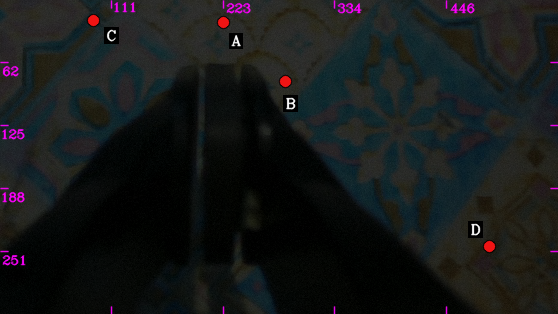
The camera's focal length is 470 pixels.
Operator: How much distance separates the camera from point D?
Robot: I'd estimate 22.9 cm.
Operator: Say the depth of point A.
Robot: Estimated at 21.9 cm.
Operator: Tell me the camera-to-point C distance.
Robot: It's 20.8 cm away.
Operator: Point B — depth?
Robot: Depth: 22.1 cm.
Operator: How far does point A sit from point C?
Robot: Roughly 6.2 cm.
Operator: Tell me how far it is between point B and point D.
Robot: I get 11.9 cm.
